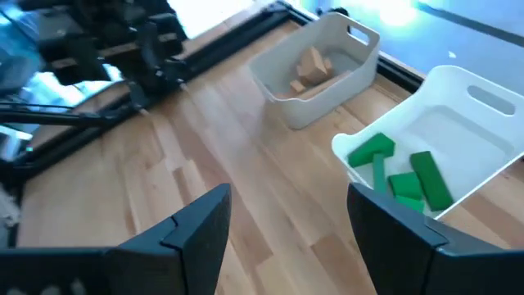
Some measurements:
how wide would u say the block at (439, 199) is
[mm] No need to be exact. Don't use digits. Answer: twenty-seven millimetres
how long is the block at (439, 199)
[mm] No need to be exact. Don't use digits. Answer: seventy-six millimetres
